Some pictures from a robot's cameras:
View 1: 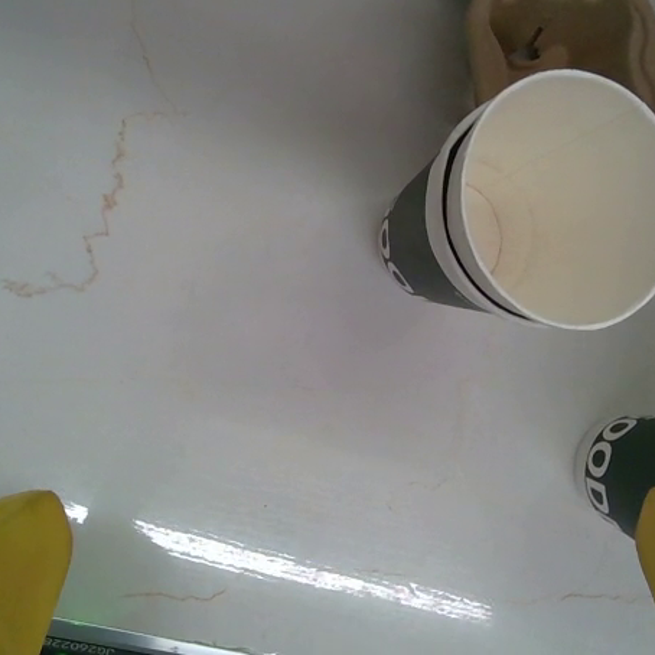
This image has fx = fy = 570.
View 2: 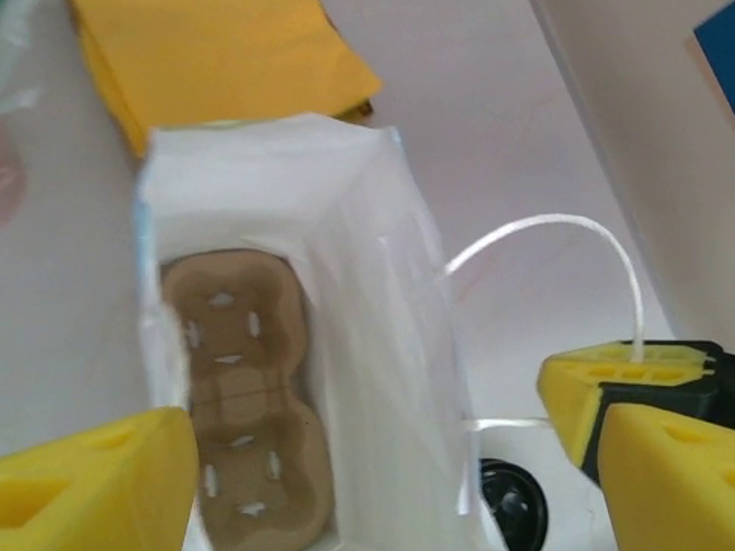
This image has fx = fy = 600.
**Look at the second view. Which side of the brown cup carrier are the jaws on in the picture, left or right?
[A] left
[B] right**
B

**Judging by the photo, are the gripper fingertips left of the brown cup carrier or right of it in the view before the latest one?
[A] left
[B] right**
A

